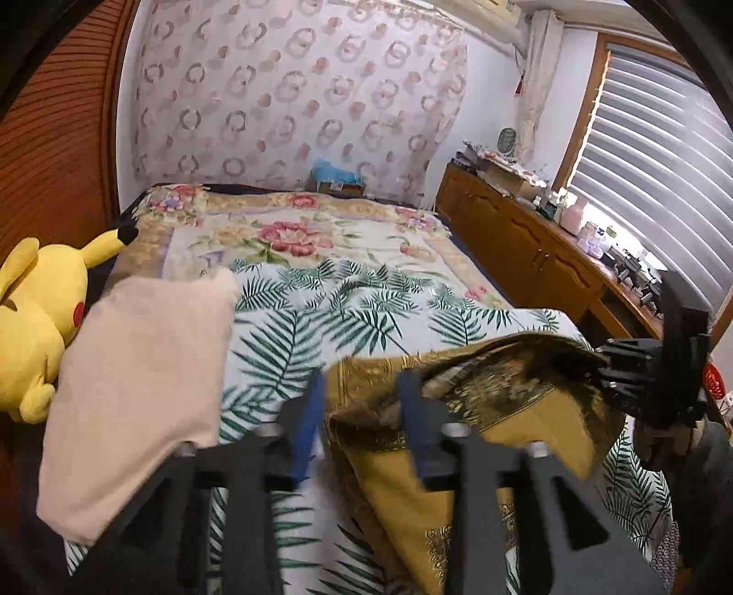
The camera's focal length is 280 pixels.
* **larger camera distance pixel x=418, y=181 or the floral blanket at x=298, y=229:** pixel x=418, y=181
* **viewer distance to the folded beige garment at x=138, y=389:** 5.3 in
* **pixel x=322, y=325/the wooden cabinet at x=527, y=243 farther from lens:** the wooden cabinet at x=527, y=243
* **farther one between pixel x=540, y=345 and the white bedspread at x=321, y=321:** the white bedspread at x=321, y=321
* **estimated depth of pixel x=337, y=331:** 10.6 in
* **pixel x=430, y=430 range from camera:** 3.1 in
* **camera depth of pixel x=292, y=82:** 51.8 in
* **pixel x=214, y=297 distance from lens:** 8.2 in
